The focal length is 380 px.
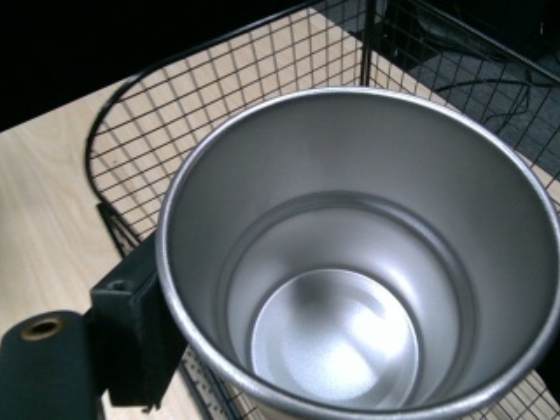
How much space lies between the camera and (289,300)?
122 mm

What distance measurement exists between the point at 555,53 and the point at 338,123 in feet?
5.878

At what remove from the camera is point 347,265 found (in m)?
0.123

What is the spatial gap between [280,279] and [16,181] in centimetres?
37.3

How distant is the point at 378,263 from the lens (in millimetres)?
117

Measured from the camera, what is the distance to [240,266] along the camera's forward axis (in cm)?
10.3

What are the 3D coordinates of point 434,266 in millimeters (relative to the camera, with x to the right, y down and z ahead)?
(43, 16, 102)

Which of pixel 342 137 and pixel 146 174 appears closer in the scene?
pixel 342 137

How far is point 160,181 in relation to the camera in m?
0.370

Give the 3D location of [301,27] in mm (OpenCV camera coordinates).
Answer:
(29, -239, 494)

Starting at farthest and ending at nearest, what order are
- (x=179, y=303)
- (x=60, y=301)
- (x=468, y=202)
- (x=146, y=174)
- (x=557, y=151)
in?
(x=557, y=151), (x=146, y=174), (x=60, y=301), (x=468, y=202), (x=179, y=303)

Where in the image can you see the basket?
(202, 114)

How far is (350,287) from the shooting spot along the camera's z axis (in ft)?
0.397

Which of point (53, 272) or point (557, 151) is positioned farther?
point (557, 151)

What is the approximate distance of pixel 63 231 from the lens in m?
0.349

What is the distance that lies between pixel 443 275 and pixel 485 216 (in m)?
0.021

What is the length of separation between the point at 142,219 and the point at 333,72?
26.2 centimetres

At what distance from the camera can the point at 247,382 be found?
54 mm

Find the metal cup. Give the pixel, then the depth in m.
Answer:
[357,263], 0.121 m
